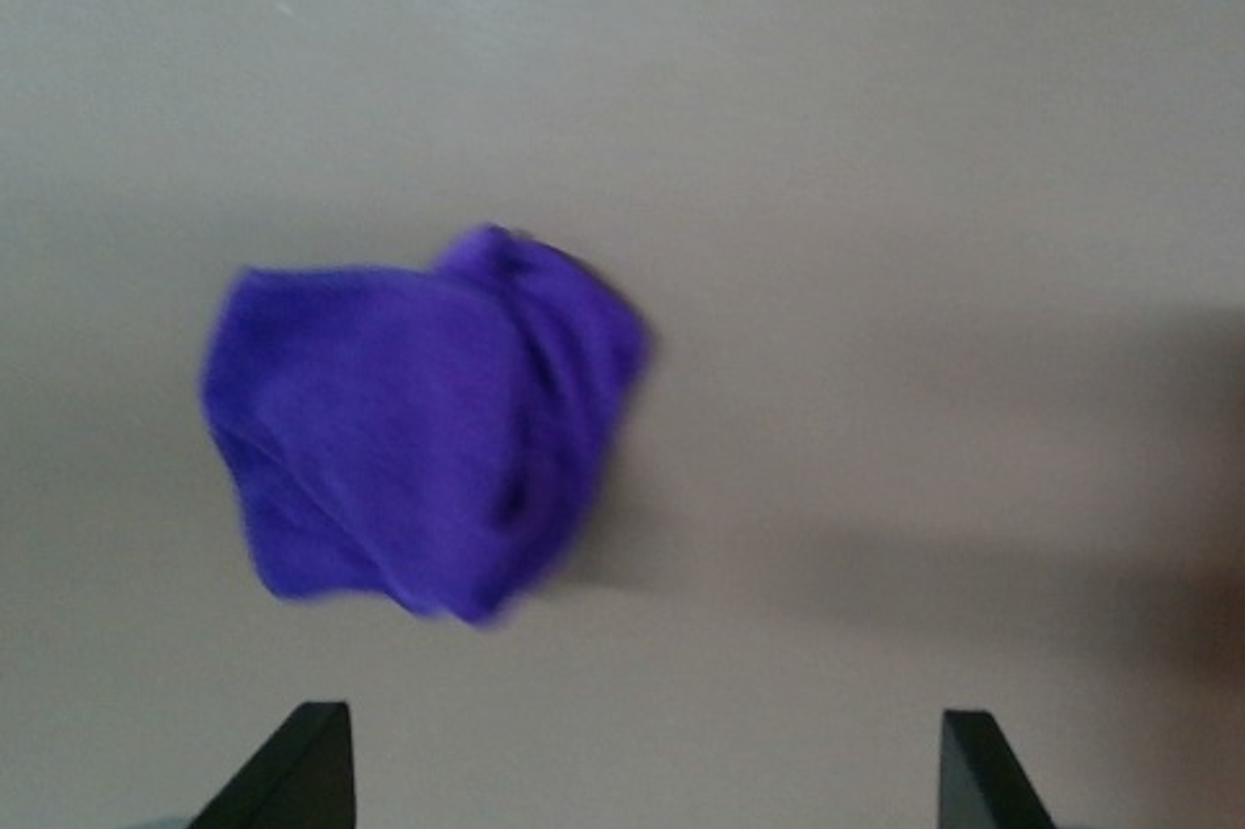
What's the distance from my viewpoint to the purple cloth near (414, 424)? 31.9 cm
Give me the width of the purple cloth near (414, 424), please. 15.6 cm
